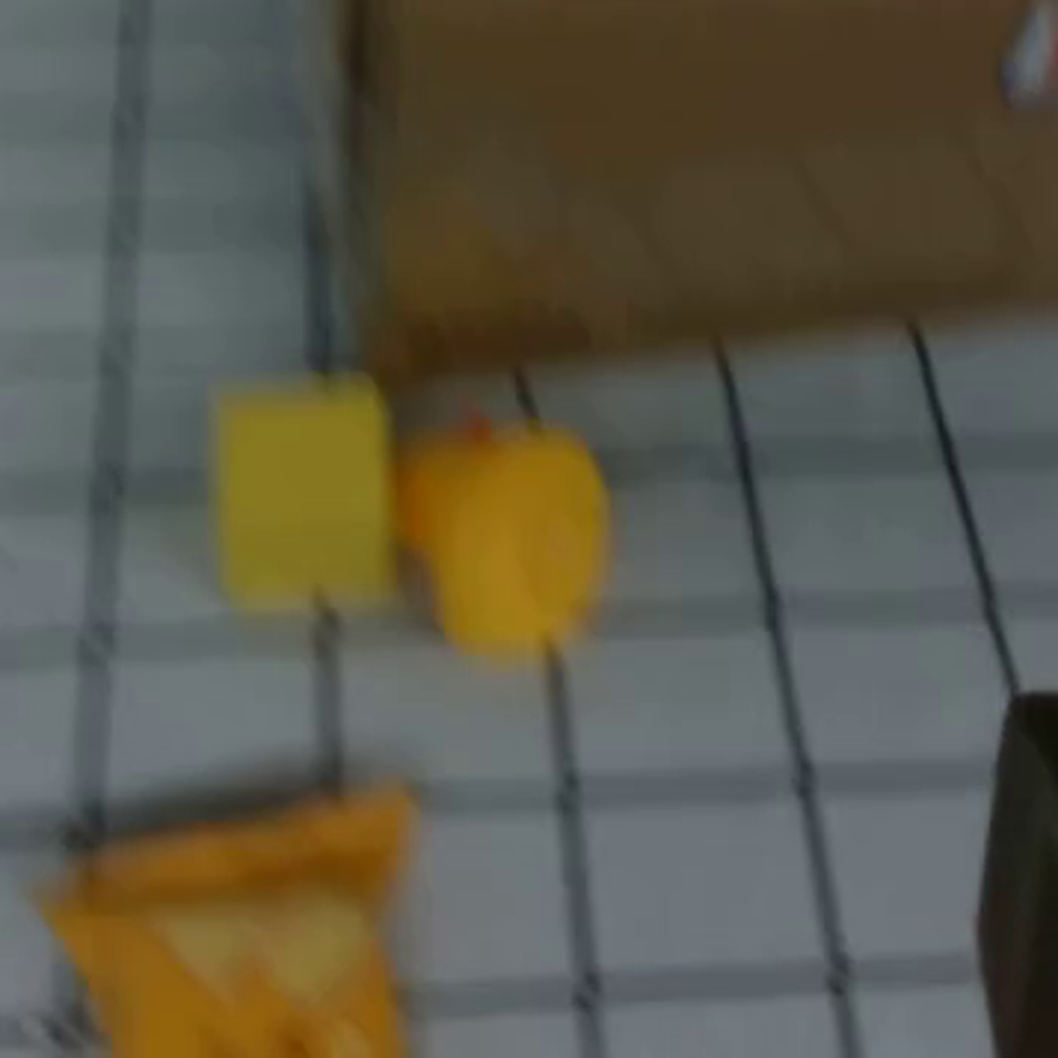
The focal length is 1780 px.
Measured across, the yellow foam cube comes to 1.4 inches.
